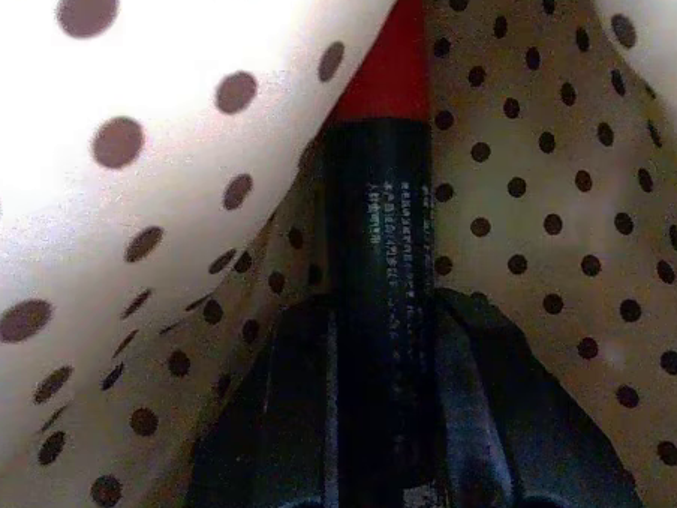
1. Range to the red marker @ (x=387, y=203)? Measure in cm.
8.6 cm
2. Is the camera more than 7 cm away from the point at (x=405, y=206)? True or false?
true
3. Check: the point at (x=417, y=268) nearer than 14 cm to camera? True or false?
true
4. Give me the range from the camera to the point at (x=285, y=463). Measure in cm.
6.3 cm
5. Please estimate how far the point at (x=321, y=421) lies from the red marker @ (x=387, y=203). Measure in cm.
3.4 cm
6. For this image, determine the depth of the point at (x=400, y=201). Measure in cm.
8.7 cm
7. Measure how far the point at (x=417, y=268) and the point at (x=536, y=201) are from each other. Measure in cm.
2.8 cm
